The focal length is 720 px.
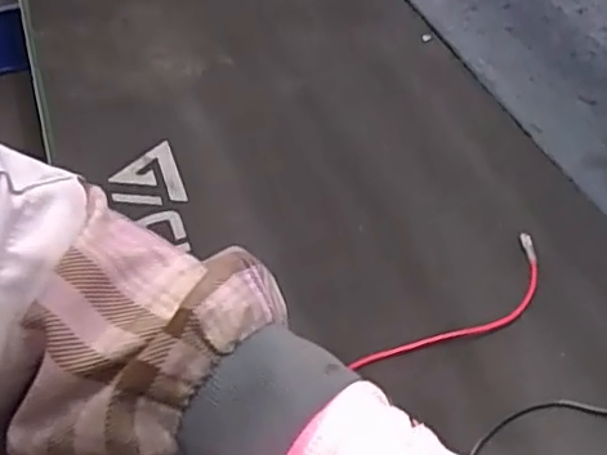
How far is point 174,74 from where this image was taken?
24.70 inches

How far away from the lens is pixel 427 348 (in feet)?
1.431

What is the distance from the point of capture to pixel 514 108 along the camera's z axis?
58.9 cm

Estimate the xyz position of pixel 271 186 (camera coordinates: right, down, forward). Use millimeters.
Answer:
(-25, -34, 585)

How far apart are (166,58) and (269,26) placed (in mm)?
95

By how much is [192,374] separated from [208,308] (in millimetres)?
21

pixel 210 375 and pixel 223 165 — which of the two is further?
pixel 223 165

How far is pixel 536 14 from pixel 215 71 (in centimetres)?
33.4

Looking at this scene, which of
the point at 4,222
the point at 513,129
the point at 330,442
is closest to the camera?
the point at 330,442

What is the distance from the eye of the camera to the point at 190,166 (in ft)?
1.983

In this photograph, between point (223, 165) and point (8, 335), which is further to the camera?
point (223, 165)

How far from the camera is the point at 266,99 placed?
61.5 centimetres

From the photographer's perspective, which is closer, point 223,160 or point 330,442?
point 330,442

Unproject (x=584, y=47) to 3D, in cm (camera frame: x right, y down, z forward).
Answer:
(27.0, -17.3, 65.7)

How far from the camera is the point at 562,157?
0.540 m

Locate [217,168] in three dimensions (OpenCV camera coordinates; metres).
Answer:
(-0.070, -0.050, 0.600)

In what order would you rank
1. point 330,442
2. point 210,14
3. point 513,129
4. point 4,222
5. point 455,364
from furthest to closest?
1. point 210,14
2. point 513,129
3. point 455,364
4. point 4,222
5. point 330,442

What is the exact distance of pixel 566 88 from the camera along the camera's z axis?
613 mm

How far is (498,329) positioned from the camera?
44.1cm

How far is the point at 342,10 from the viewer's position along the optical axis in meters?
0.647

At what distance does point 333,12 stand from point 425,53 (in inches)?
3.74

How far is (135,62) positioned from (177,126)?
77 millimetres
